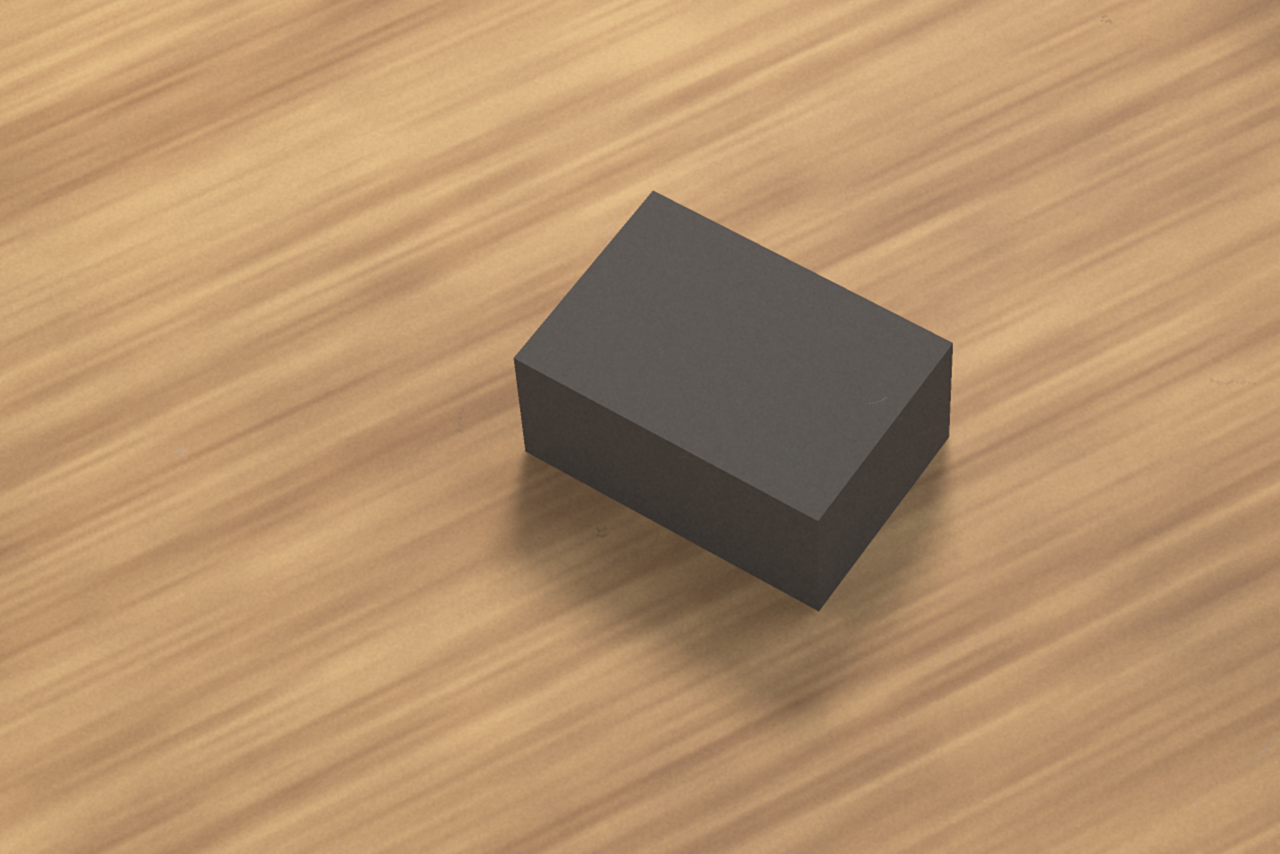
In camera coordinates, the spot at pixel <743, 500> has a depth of 65.2 centimeters.
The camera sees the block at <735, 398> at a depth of 65.6 centimeters.
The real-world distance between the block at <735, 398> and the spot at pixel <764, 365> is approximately 0.9 centimeters.
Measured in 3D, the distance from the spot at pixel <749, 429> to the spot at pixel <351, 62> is 13.8 centimeters.
